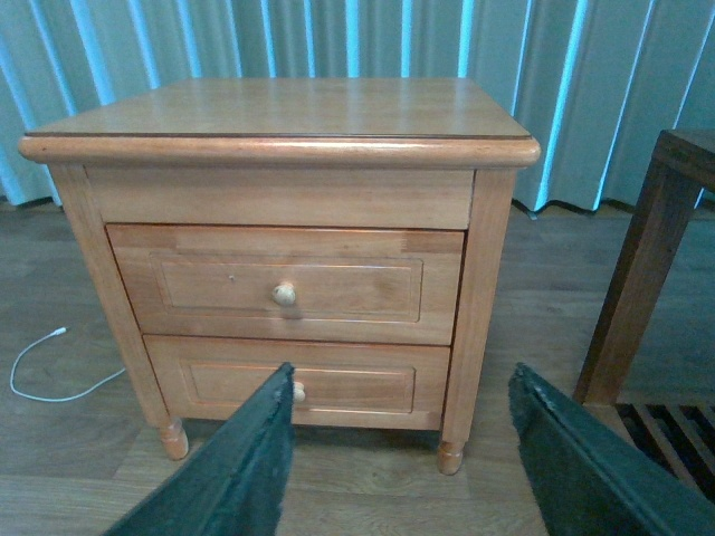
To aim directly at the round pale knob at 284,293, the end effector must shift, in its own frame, down.
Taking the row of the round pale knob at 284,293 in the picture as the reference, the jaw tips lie below it.
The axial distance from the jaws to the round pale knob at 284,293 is 31.7 cm.
